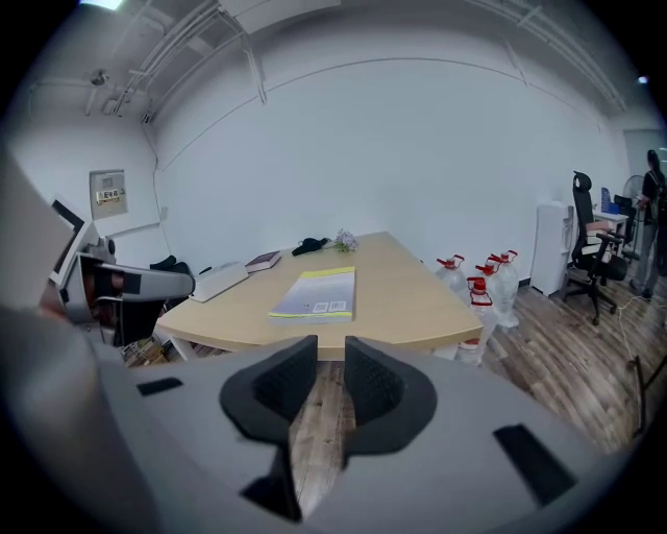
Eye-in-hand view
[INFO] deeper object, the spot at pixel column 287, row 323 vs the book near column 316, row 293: the book near column 316, row 293
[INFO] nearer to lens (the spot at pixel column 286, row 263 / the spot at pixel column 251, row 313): the spot at pixel column 251, row 313
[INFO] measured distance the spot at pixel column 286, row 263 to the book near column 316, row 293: 18.8 inches
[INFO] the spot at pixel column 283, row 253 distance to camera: 42.9 inches
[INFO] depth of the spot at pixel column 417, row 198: 38.8 inches
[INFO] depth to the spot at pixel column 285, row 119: 36.6 inches
